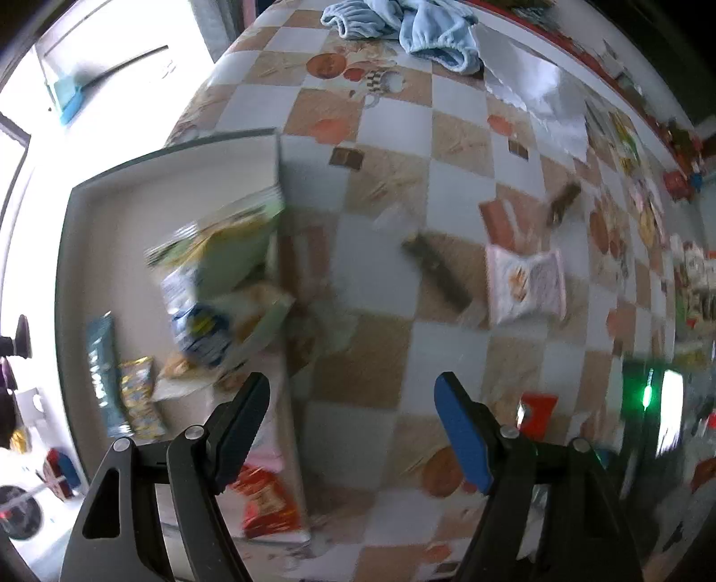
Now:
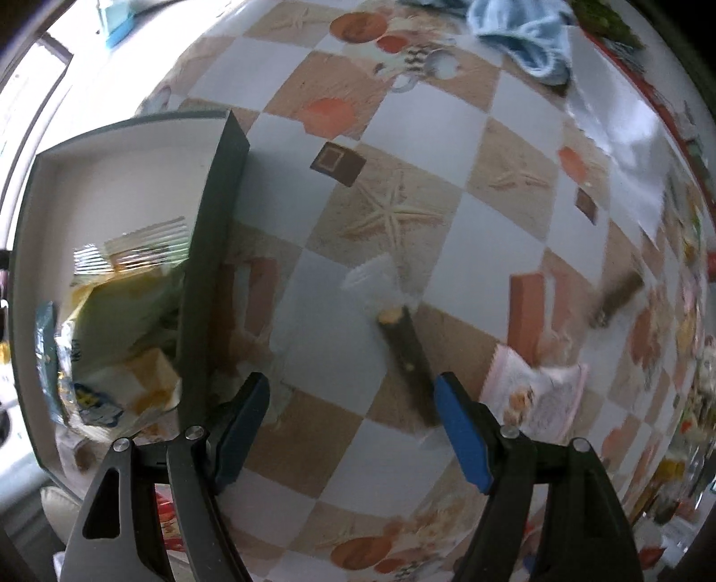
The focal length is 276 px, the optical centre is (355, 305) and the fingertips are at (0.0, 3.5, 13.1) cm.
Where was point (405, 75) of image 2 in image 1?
[370, 95]
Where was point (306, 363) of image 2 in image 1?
[362, 289]
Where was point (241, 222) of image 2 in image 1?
[291, 206]
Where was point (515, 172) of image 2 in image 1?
[461, 140]
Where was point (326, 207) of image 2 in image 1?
[347, 186]
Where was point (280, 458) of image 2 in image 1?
[357, 380]
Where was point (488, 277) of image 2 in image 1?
[464, 208]
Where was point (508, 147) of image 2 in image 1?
[452, 126]
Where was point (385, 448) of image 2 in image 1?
[437, 343]
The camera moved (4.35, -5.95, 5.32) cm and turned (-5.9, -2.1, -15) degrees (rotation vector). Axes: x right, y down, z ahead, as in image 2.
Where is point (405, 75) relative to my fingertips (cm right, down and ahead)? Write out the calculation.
Same point in image 1: (370, 95)
Lens distortion: too large to triangulate
Estimated depth: about 13.6 cm
Right of the camera: about 3.4 cm
Down from the camera: about -15.5 cm
From the fingertips = (right, down, depth) - fingertips = (3.4, -15.5, 13.6) - (0.0, 3.5, 13.1) = (3.4, -19.0, 0.5) cm
Between the fingers? no
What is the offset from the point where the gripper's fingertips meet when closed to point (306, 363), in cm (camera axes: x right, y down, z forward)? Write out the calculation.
Same point in image 1: (362, 289)
Lens distortion: small
Corrected for the turn = (362, 289) rotated by (5.9, 2.1, 15) degrees = (380, 264)
Shift in y = 264 - 363 = -99 px
Pixels from centre = 264 - 305 = -41 px
Depth = (focal length * move down - pixels from centre * move ahead) / shift = (276 * (-5.95) - (-41) * 5.32) / (-99) = (-1642.2 - (-218.12)) / (-99) = -1424.08 / (-99) = 14.4 cm
Right of the camera = (x - centre x) * depth / focal length = (306 - 355) * 14.4 / 276 = -2.6 cm
Down from the camera = (y - centre y) * depth / focal length = (363 - 305) * 14.4 / 276 = 3.0 cm
From the fingertips = (right, down, depth) - fingertips = (-2.6, 3.0, 14.4) - (0.0, 3.5, 13.1) = (-2.6, -0.5, 1.3) cm
Between the fingers? maybe
